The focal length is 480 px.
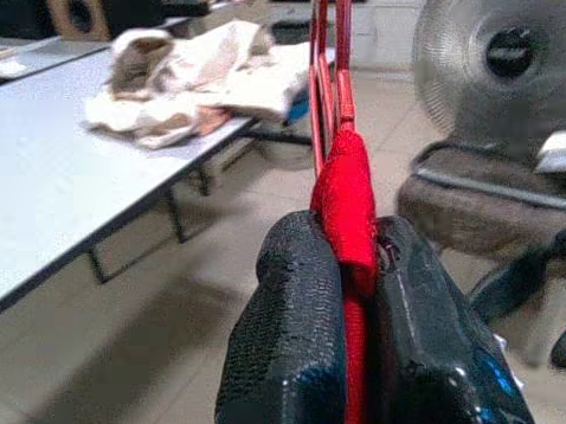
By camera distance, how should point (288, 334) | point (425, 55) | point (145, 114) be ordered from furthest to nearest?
1. point (425, 55)
2. point (145, 114)
3. point (288, 334)

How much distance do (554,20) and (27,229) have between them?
958 mm

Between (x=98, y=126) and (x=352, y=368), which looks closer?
(x=352, y=368)

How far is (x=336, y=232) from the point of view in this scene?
78mm

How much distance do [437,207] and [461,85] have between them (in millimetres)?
284

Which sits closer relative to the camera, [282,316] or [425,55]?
[282,316]

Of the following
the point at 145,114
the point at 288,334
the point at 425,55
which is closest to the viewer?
the point at 288,334

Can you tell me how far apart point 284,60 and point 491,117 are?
480mm

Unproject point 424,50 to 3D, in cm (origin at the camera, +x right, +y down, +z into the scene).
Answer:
(32.5, -37.2, 107.3)

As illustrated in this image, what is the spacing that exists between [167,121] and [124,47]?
0.670 feet

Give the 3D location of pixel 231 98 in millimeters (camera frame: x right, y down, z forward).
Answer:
(-90, -197, 833)

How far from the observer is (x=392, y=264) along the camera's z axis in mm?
72

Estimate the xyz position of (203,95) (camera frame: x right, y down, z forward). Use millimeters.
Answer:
(-148, -216, 884)

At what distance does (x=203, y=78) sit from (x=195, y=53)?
0.059 meters

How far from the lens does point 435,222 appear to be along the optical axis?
1.140 metres

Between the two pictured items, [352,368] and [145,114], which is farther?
[145,114]

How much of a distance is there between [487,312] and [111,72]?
30.26 inches

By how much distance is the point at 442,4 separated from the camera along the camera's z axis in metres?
1.006

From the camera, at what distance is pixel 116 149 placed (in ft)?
2.517

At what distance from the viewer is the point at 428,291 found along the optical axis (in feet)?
0.217

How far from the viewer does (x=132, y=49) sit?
0.872 m

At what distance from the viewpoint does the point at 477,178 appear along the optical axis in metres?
1.129

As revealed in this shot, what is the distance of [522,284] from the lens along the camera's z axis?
0.977ft
